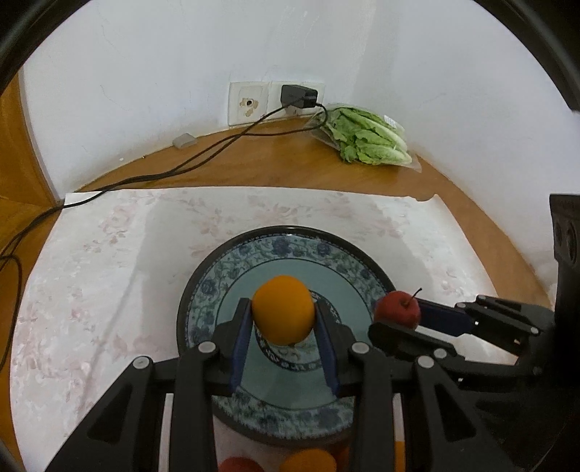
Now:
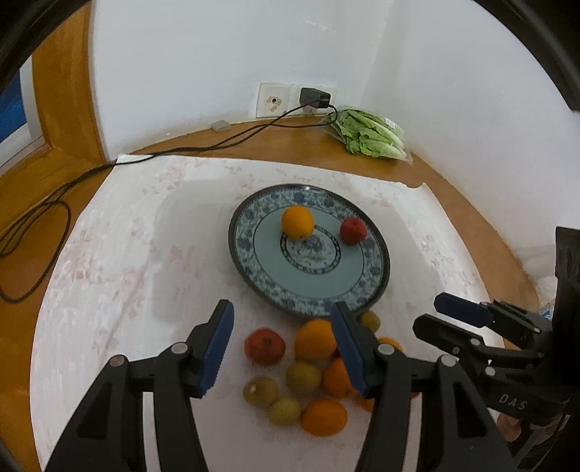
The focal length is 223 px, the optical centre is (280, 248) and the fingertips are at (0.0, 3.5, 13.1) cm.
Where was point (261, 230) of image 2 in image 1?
[227, 308]
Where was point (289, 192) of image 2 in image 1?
[266, 241]
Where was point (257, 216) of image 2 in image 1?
[221, 287]
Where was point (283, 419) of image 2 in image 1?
out of view
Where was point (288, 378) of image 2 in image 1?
out of view
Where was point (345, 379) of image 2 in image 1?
out of view
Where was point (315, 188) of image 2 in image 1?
[305, 231]
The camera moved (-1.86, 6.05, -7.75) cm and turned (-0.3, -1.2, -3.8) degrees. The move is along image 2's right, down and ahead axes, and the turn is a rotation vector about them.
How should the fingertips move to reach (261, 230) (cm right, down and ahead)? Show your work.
Match in image 1: (227, 308)
Lens distortion: small
Without the rotation = (227, 308) rotated by (0.3, 1.2, 3.8) degrees = (228, 303)
Disparity in y = 303 − 230 = 73 px
Pixels from centre = 303 − 248 = 55 px
Depth = (focal length × move down − pixels from centre × move ahead) ÷ disparity = (223 × 6.05 − 55 × (-7.75)) ÷ 73 = (1349.15 − (-426.25)) ÷ 73 = 1775.4 ÷ 73 = 24.3 cm
Right of the camera = (x − centre x) × depth ÷ focal length = (261 − 280) × 24.3 ÷ 223 = -2.1 cm
Down from the camera = (y − centre y) × depth ÷ focal length = (230 − 248) × 24.3 ÷ 223 = -2.0 cm
From the fingertips = (right, down, depth) − fingertips = (-2.1, -2.0, 24.3) − (0.0, 3.5, 13.1) = (-2.1, -5.5, 11.2) cm
Is that point where the fingertips would close? no
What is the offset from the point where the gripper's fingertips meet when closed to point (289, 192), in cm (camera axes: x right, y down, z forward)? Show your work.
Match in image 1: (266, 241)
Lens distortion: small
Without the rotation = (266, 241) rotated by (0.3, 1.2, 3.8) degrees = (271, 239)
Disparity in y = 239 − 192 = 47 px
Pixels from centre = 239 − 248 = -9 px
Depth = (focal length × move down − pixels from centre × move ahead) ÷ disparity = (223 × 6.05 − (-9) × (-7.75)) ÷ 47 = (1349.15 − 69.75) ÷ 47 = 1279.4 ÷ 47 = 27.2 cm
Right of the camera = (x − centre x) × depth ÷ focal length = (289 − 280) × 27.2 ÷ 223 = 1.1 cm
Down from the camera = (y − centre y) × depth ÷ focal length = (192 − 248) × 27.2 ÷ 223 = -6.8 cm
From the fingertips = (right, down, depth) − fingertips = (1.1, -6.8, 27.2) − (0.0, 3.5, 13.1) = (1.1, -10.3, 14.1) cm
Is that point where the fingertips would close? no
